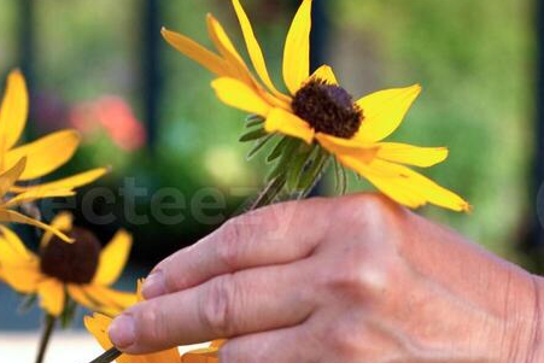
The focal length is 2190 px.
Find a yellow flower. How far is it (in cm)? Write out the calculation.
Pixel: (322, 110)
Endpoints: (165, 30), (467, 204)
Span in pixels = √((467 − 165)² + (204 − 30)²) = 349 px
Physical span ≈ 9.3 cm
Depth = focal length × physical span ÷ span in pixels = 2190 × 9.3 ÷ 349 = 58.4 cm
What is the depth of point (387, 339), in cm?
57.1
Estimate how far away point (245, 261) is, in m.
0.576
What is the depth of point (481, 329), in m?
0.596
